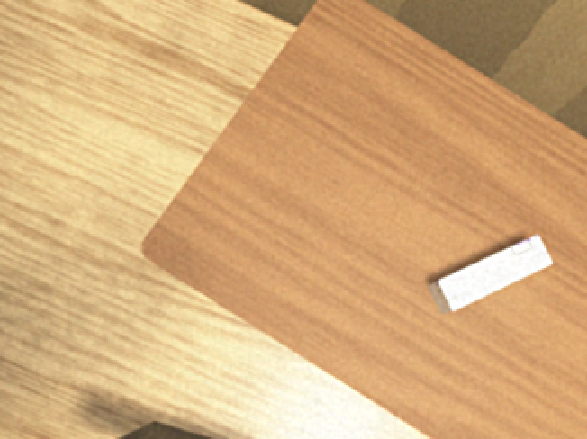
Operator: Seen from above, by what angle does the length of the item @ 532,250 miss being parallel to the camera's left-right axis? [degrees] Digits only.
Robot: 24
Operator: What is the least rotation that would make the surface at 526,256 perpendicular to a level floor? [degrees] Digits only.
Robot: 90
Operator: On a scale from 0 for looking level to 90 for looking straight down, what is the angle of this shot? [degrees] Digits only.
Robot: 77
